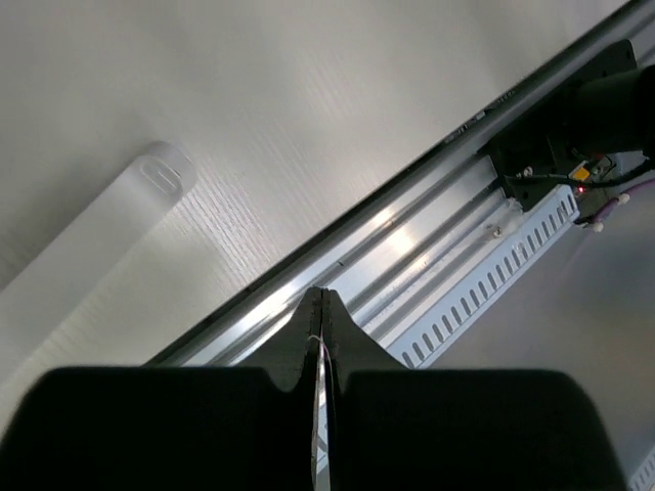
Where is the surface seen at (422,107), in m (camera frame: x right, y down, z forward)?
(0.068, -0.103, 0.290)

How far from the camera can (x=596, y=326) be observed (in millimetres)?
409

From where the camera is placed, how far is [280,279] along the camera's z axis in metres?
0.26

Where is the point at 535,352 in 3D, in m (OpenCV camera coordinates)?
(0.193, 0.096, 0.370)

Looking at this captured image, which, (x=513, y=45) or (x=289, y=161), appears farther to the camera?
(x=513, y=45)

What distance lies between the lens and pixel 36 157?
19.5cm

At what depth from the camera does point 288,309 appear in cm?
26.0

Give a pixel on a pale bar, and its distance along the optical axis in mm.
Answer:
(103, 230), 204 mm

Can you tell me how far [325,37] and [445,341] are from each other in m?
0.24

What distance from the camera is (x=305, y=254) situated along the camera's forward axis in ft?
0.87

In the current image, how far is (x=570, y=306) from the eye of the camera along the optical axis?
38.7cm

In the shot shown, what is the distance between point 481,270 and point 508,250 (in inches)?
1.34

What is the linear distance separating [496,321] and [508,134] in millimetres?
157

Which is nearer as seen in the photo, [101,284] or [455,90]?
[101,284]

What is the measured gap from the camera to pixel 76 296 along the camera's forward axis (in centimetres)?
20.5

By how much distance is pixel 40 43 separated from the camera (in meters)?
0.19

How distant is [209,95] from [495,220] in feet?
0.79

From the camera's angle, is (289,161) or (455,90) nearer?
(289,161)
